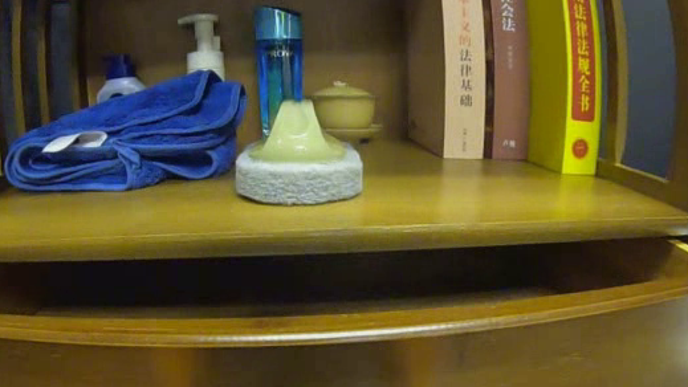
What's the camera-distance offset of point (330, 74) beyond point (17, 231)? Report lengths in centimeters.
About 33 centimeters.

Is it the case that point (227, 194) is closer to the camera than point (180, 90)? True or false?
True.

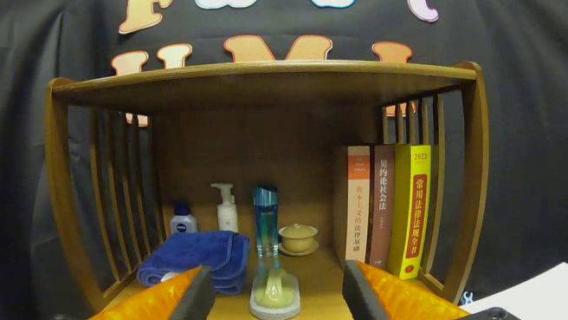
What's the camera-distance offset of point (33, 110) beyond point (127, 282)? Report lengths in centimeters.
About 29 centimeters.

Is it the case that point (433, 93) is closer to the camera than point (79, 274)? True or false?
False.

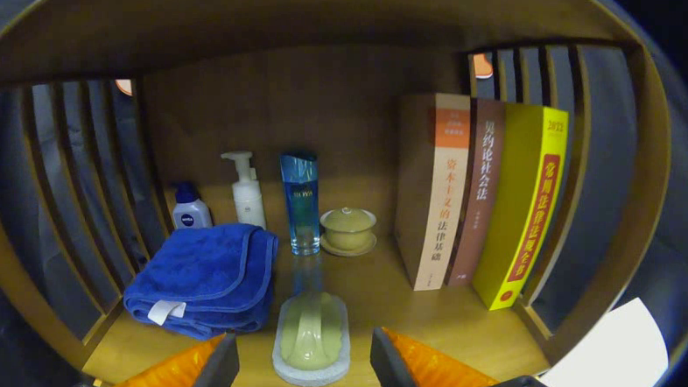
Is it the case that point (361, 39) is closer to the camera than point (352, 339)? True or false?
False.

